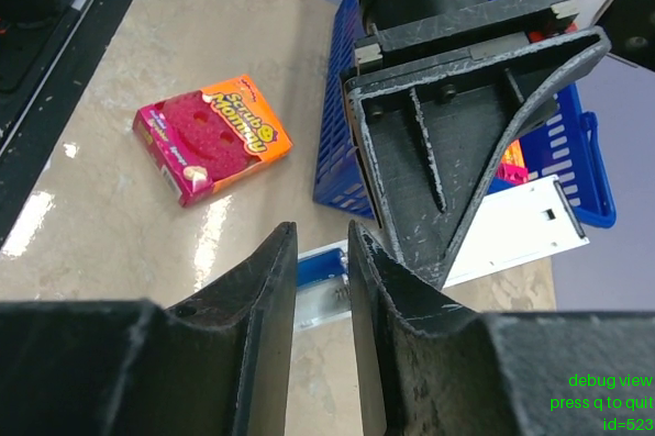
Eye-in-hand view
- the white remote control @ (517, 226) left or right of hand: right
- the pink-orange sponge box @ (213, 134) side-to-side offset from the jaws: left: 11.8 cm
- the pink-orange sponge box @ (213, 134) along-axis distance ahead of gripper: 24.6 cm
